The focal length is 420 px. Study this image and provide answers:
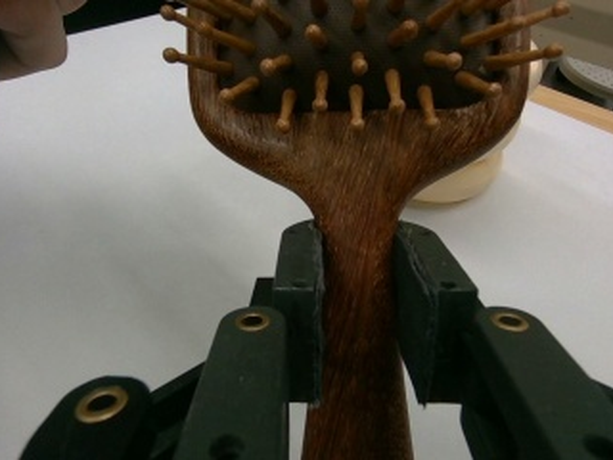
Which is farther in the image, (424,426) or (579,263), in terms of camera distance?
(579,263)

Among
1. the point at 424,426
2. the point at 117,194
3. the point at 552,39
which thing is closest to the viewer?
the point at 424,426

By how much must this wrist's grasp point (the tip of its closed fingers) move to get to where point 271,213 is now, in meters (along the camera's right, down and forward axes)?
(-0.035, -0.017, 0.162)

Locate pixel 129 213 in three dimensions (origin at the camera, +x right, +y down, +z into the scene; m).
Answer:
(-0.113, -0.010, 0.269)

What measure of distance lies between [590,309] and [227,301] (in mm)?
202

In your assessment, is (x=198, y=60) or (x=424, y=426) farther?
(x=424, y=426)

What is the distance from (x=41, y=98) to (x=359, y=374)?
1.305 feet

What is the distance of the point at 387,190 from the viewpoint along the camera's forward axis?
84 mm

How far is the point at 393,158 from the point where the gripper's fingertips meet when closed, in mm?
36

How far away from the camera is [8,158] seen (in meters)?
0.305

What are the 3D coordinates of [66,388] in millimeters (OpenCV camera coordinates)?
(-108, 71, 189)

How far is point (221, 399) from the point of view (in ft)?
0.167

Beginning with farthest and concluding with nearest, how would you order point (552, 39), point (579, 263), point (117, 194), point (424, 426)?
point (552, 39), point (117, 194), point (579, 263), point (424, 426)

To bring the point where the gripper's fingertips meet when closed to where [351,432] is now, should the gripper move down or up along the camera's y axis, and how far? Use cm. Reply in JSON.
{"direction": "down", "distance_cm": 3.4}

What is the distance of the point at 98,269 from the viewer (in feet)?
0.777

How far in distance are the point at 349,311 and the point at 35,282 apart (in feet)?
0.698

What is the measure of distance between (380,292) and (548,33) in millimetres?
1515

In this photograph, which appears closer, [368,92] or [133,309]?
[368,92]

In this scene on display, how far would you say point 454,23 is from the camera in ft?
0.270

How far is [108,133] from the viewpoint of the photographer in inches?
13.11

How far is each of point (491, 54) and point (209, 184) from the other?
0.235 m

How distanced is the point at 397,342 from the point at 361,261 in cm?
1.8

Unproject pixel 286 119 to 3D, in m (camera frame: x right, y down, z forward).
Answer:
(-0.004, -0.021, 0.080)

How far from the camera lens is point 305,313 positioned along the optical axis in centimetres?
7.0

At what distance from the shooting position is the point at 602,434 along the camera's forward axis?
1.75 inches

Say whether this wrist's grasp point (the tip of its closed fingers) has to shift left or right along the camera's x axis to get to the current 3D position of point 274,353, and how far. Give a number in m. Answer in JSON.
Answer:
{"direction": "left", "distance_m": 0.017}

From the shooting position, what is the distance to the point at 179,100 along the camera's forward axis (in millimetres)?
373
